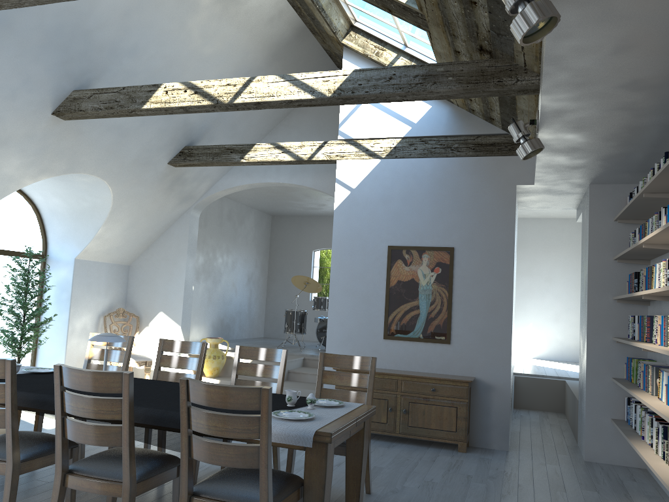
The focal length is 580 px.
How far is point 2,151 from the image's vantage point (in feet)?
18.8

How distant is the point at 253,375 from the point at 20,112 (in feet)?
11.0

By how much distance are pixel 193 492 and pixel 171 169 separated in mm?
5669

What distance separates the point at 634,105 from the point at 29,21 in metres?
4.70

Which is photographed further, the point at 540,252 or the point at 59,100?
the point at 540,252

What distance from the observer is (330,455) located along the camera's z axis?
304 centimetres

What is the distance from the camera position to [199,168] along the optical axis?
8170 mm

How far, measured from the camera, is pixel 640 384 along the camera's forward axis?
4924mm

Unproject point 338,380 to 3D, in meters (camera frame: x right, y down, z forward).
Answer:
(0.03, 1.02, 4.54)

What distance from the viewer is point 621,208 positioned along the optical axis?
19.2 ft

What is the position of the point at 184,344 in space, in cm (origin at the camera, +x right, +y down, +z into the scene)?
(-130, 81, 504)

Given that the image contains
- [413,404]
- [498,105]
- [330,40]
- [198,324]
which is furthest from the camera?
[198,324]

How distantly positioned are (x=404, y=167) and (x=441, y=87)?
208 centimetres

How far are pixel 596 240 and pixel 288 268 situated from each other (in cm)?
883

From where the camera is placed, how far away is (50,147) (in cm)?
608

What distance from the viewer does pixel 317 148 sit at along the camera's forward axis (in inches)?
274

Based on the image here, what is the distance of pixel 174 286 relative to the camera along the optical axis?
882 cm

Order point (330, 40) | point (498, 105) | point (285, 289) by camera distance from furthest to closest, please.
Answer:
1. point (285, 289)
2. point (330, 40)
3. point (498, 105)

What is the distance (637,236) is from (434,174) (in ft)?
7.10

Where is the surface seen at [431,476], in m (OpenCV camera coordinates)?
(0.82, 1.90, 4.88)

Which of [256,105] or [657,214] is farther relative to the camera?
[256,105]

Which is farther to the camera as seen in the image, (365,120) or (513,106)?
(365,120)

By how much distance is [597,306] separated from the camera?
5815mm
